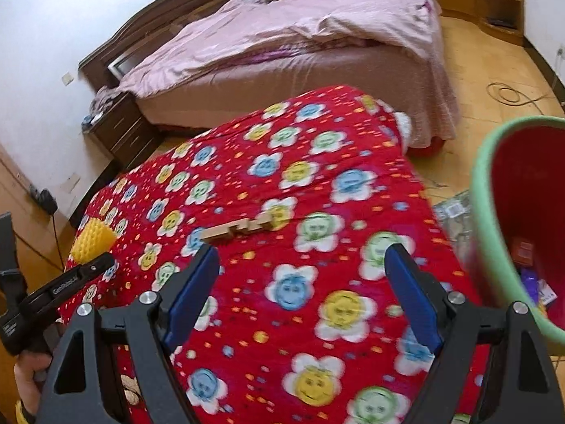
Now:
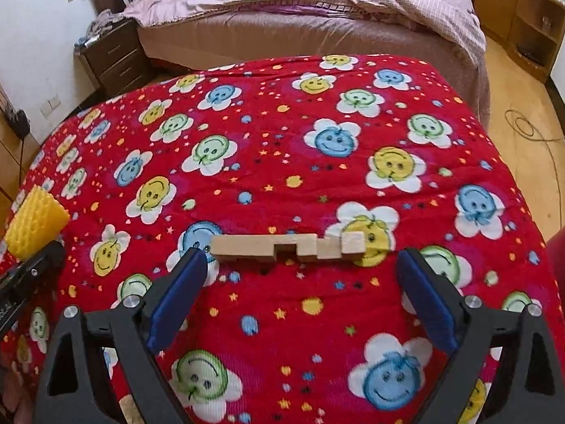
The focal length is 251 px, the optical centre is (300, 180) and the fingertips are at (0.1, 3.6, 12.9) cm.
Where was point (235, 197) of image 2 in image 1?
[213, 211]
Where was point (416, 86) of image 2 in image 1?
[327, 111]
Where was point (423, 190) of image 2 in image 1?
[312, 182]
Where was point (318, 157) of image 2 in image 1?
[255, 180]
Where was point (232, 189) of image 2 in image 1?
[212, 207]
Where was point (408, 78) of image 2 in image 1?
[322, 107]
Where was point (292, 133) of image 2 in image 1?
[242, 169]
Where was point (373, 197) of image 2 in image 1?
[282, 194]
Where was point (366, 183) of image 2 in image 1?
[278, 187]
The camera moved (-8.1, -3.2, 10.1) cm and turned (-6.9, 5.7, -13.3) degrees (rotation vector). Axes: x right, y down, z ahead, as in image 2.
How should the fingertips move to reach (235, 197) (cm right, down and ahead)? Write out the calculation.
In image 1: (213, 211)
Lens distortion: too large to triangulate
Depth by eye ~ 14.5 cm
Right of the camera = (x - centre x) * depth / focal length = (235 - 300) * 14.5 / 251 = -3.8 cm
Down from the camera = (y - centre y) * depth / focal length = (197 - 180) * 14.5 / 251 = 1.0 cm
From the fingertips = (right, down, depth) - fingertips = (-3.8, 1.0, 14.5) - (0.1, 3.6, 12.9) = (-3.9, -2.6, 1.6) cm
Between the fingers? no
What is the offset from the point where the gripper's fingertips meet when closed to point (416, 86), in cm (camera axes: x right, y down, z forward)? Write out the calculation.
In image 1: (327, 111)
Lens distortion: too large to triangulate
Depth by eye ~ 20.4 cm
Right of the camera ~ 10.8 cm
Down from the camera ~ -8.8 cm
From the fingertips = (right, down, depth) - fingertips = (10.8, -8.8, 20.4) - (0.1, 3.6, 12.9) = (10.7, -12.4, 7.5) cm
Between the fingers? no
